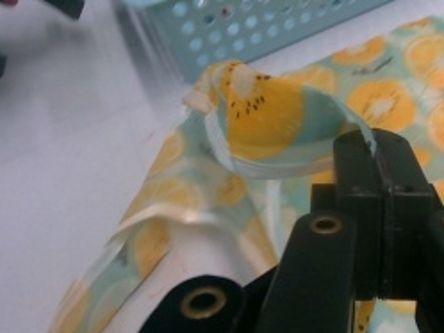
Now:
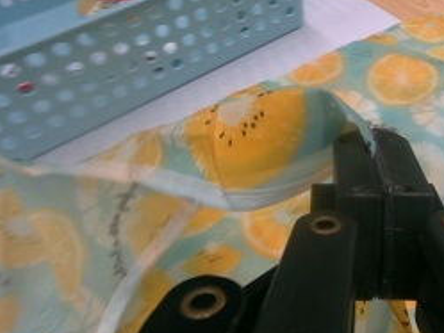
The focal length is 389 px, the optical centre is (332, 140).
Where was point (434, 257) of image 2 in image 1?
on the gripper
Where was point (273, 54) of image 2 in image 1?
out of view
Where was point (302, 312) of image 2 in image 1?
on the gripper
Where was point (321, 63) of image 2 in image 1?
out of view
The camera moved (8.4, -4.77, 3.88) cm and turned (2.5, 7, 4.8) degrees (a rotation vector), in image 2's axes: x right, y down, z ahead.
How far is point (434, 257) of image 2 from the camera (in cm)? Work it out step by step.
In image 1: it moves with the camera, so can't triangulate
Depth by eye ~ 6.9 cm
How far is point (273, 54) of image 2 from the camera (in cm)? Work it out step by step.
In image 1: out of view, so can't triangulate
Depth by eye ~ 33.1 cm
